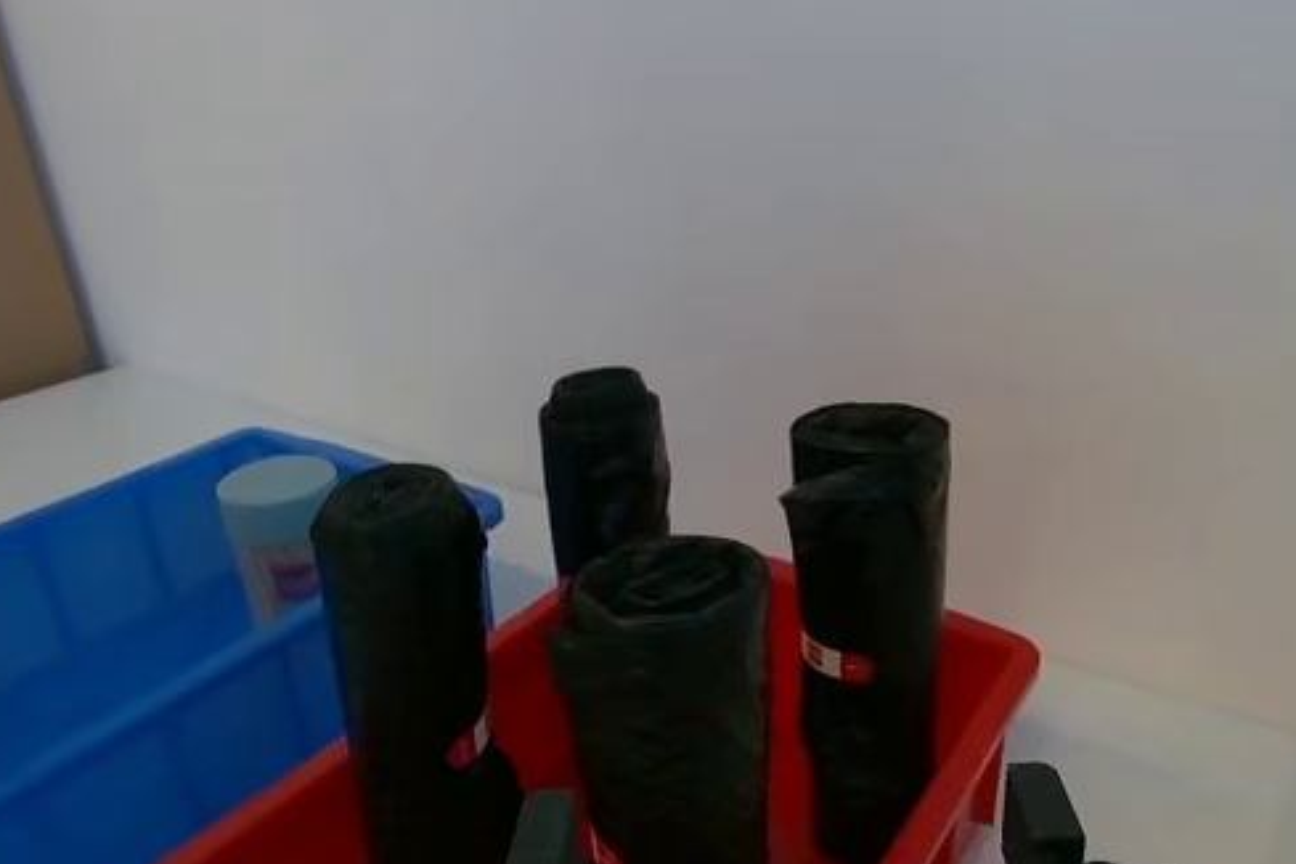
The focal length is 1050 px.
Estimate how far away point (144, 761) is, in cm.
34.2
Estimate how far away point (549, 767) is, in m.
0.402
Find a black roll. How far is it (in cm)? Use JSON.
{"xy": [867, 496], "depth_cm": 29.4}
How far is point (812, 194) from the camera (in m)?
0.455
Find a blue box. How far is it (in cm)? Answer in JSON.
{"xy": [72, 626], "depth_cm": 46.9}
